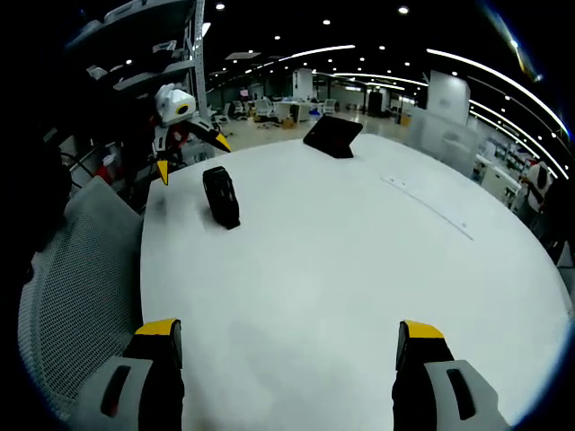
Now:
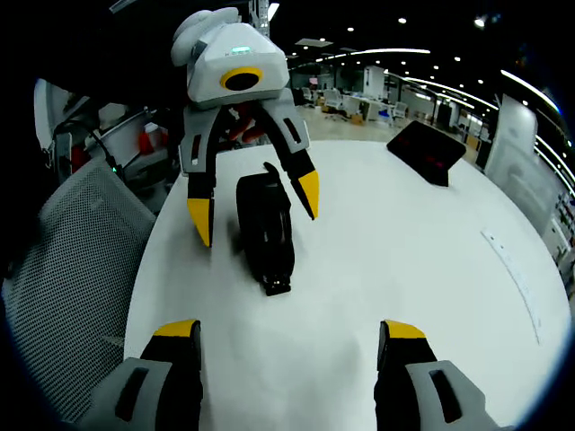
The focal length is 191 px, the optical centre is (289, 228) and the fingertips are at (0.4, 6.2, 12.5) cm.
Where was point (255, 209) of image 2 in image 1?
[214, 178]
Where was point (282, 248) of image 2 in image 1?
[232, 203]
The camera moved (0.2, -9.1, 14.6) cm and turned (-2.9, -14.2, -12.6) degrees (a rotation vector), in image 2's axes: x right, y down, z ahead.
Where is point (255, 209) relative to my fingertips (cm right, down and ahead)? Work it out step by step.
In image 1: (214, 178)
Lens distortion: too large to triangulate
Depth ≈ 16.4 cm
Right of the camera = (x - centre x) × depth / focal length = (255 - 289) × 16.4 / 191 = -2.9 cm
Down from the camera = (y - centre y) × depth / focal length = (209 - 228) × 16.4 / 191 = -1.6 cm
Offset = (right, down, depth) - fingertips = (-2.9, -1.6, 16.4) - (0.4, 6.2, 12.5) = (-3.3, -7.8, 3.9) cm
If I closed now, would that point be between the fingertips? no
